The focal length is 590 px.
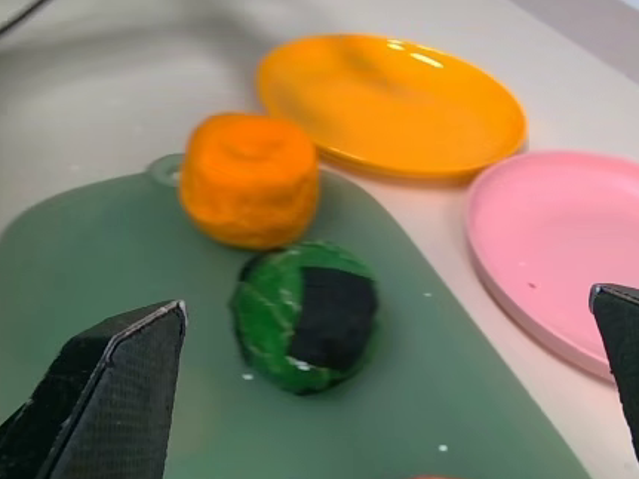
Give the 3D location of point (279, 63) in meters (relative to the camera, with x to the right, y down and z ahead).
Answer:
(-0.031, -0.136, 0.465)

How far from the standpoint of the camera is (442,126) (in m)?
0.442

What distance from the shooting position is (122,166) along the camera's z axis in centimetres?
34.8

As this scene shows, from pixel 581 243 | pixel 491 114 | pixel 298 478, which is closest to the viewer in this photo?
pixel 298 478

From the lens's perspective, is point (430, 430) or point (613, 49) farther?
point (613, 49)

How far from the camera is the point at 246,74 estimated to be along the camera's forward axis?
0.464 metres

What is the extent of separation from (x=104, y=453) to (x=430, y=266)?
266 millimetres

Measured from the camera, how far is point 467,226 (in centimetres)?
33.1

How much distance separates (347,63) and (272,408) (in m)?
0.335

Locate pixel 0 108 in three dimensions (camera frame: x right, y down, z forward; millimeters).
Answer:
(-202, -82, 379)

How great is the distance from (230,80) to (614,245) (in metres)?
0.292

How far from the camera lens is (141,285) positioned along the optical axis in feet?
0.913

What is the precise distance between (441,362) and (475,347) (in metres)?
0.021

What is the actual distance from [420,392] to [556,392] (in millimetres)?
65

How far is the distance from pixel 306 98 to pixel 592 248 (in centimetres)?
22.7

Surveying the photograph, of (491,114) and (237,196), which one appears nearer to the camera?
(237,196)

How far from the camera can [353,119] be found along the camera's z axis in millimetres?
431

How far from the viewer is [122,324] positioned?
8.2 centimetres

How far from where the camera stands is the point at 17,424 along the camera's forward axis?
2.43 inches

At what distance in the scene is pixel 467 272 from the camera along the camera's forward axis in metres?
0.318

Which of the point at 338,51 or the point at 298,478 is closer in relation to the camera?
the point at 298,478

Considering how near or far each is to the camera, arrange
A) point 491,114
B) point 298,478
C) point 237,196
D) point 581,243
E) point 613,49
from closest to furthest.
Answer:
1. point 298,478
2. point 237,196
3. point 581,243
4. point 491,114
5. point 613,49

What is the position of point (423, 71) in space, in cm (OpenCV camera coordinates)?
(8.6, -13.8, 49.2)
